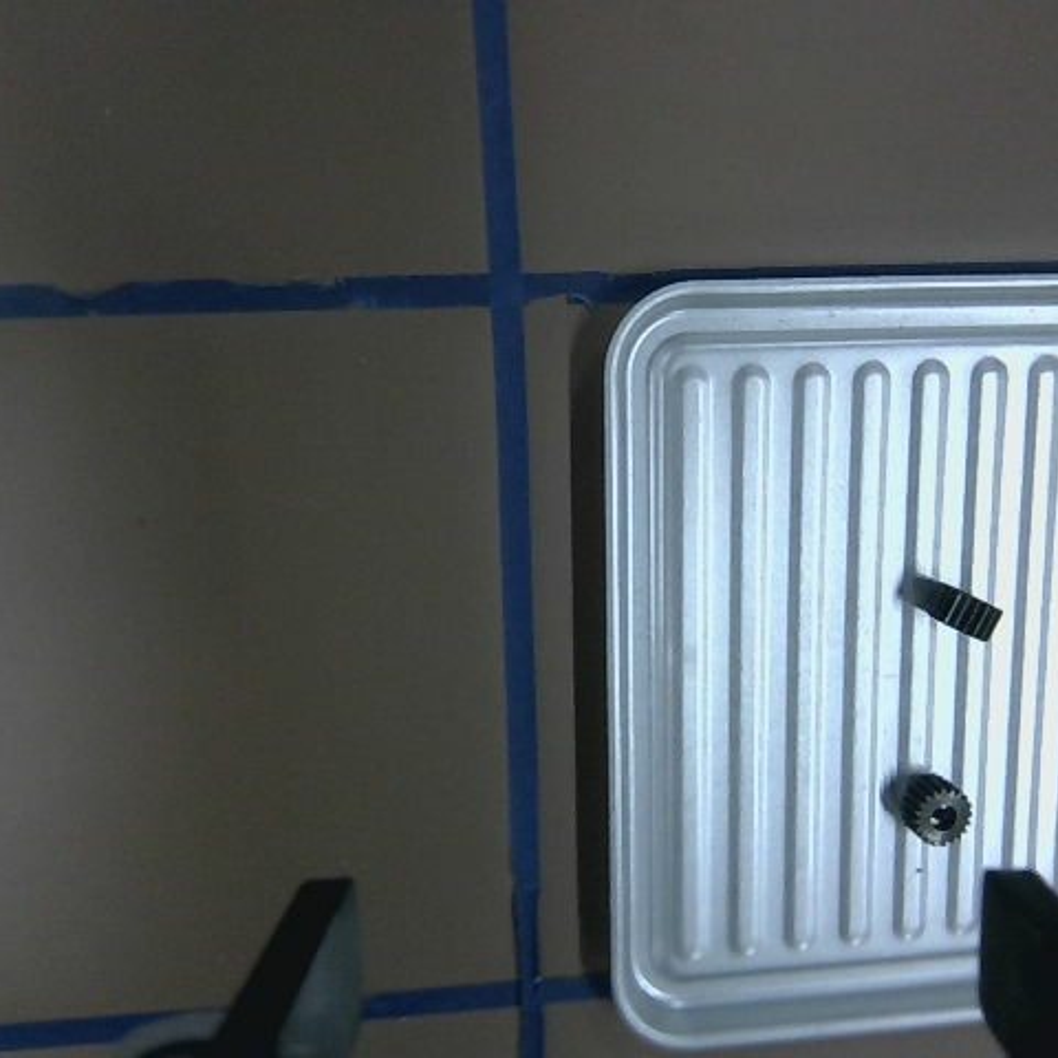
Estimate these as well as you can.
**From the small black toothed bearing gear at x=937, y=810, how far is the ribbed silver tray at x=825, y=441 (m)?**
Looks like 0.136 m.

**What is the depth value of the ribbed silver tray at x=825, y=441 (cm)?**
It's 33.5 cm away.

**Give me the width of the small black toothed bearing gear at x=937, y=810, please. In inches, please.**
1.0 in, roughly.

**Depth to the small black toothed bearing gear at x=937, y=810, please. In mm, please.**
Its depth is about 357 mm.

